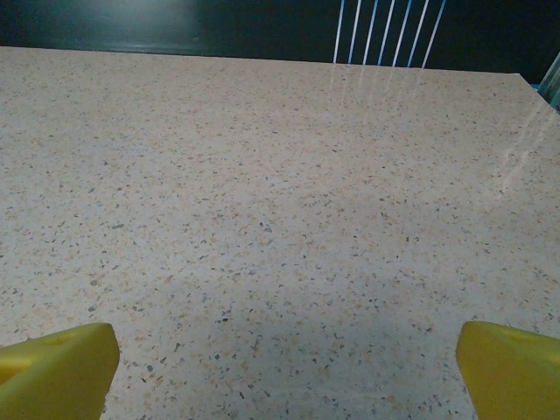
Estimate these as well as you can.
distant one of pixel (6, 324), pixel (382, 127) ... Pixel (382, 127).
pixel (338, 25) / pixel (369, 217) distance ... 0.268 m.
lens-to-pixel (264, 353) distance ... 0.175 m.
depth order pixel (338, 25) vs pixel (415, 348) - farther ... Pixel (338, 25).
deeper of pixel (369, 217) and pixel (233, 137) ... Pixel (233, 137).
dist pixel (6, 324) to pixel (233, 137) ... 0.207 m.
